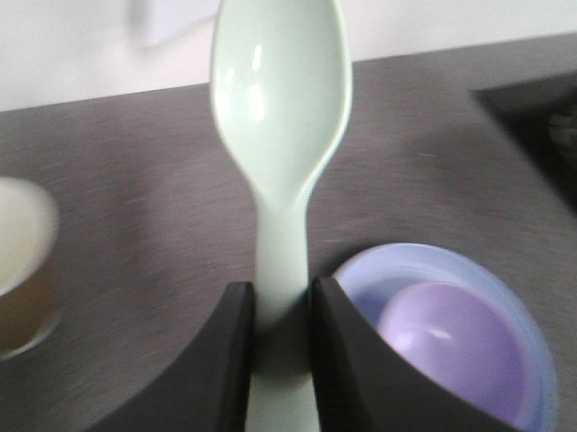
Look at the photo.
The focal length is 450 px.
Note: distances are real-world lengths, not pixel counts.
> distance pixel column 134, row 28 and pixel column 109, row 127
~0.110 m.
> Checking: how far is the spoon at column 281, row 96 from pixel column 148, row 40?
~0.424 m.
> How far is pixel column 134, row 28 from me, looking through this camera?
~0.463 m.
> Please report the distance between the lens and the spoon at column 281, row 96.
~0.118 m.
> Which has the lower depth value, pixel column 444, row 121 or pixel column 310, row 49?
Pixel column 310, row 49.
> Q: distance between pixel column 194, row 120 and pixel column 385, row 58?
~0.326 m.
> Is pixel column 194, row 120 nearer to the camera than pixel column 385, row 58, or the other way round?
Pixel column 194, row 120.
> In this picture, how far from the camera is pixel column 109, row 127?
~0.500 m.
